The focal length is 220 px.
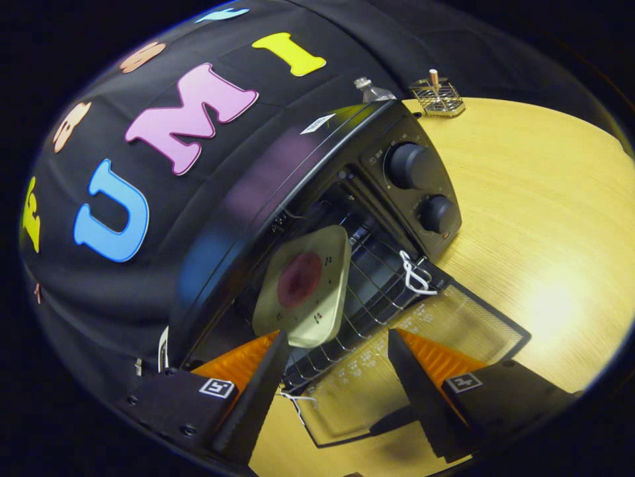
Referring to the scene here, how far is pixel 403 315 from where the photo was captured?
22.2 cm

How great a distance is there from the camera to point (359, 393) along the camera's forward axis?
189mm

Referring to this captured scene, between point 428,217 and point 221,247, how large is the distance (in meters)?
0.173

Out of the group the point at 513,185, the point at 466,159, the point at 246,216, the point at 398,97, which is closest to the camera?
the point at 246,216

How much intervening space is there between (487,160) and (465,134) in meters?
0.110

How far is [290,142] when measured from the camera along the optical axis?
7.92 inches

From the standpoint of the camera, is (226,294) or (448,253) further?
(448,253)

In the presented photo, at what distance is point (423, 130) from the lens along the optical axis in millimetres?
129

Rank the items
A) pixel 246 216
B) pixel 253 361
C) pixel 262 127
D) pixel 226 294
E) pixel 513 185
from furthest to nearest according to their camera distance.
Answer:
1. pixel 262 127
2. pixel 513 185
3. pixel 246 216
4. pixel 226 294
5. pixel 253 361

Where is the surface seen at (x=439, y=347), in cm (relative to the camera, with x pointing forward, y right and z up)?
(9.6, 7.0, -7.2)

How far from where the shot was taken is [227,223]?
18.7 centimetres

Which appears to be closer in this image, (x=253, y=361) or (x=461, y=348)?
(x=253, y=361)

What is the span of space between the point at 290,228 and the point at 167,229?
25.35 inches

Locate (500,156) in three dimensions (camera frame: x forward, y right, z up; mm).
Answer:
(222, 280, 155)

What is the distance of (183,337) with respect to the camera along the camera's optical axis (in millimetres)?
134

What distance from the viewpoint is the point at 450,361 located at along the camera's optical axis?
7.8cm

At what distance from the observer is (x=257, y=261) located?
12.7 centimetres

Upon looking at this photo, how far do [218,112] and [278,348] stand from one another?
71.8 centimetres

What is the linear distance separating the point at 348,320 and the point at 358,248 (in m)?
0.111

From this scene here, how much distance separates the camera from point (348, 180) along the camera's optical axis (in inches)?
5.09

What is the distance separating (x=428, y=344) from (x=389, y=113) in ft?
0.552

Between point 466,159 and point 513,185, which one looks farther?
point 466,159

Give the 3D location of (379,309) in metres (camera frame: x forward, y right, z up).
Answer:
(0.196, 0.060, -0.080)
